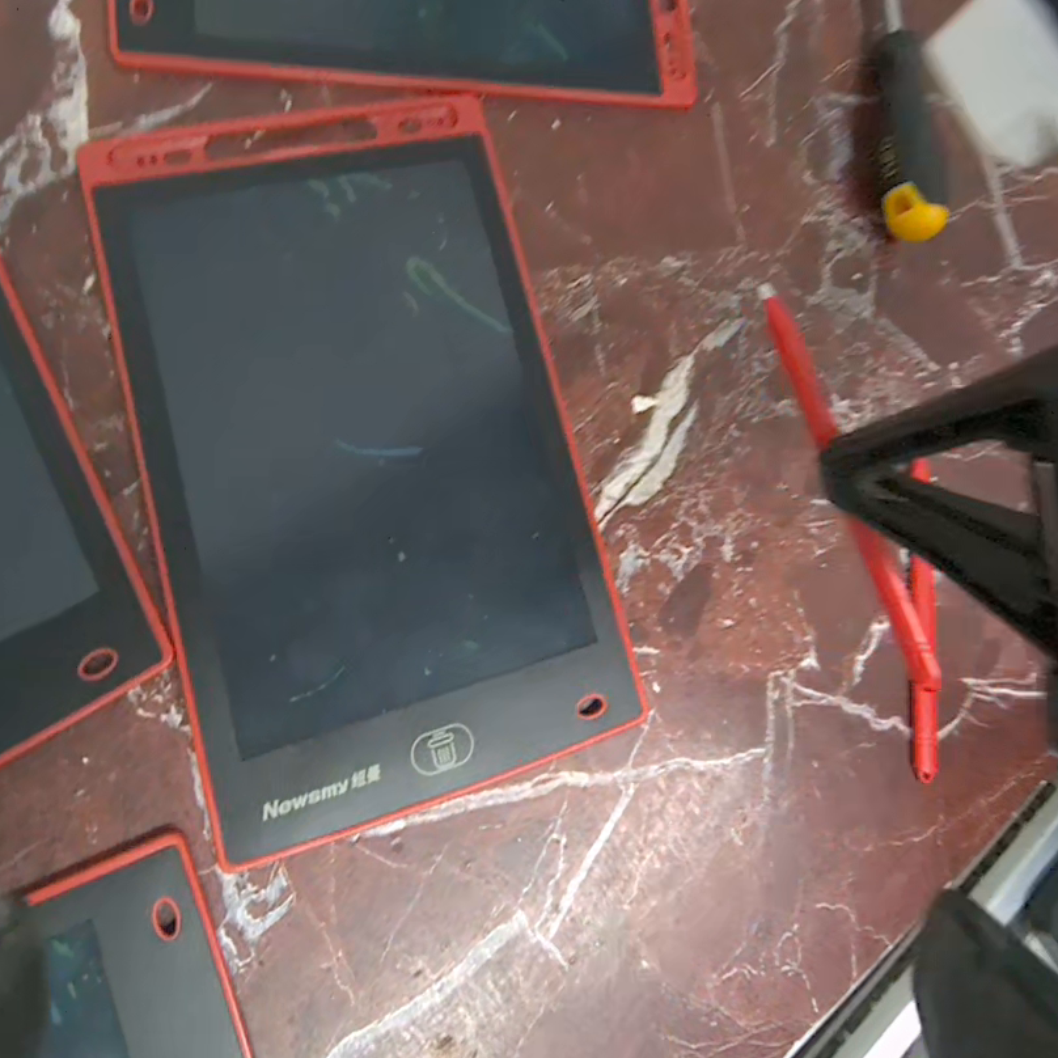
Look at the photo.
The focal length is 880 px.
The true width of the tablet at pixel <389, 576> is 0.141 m.
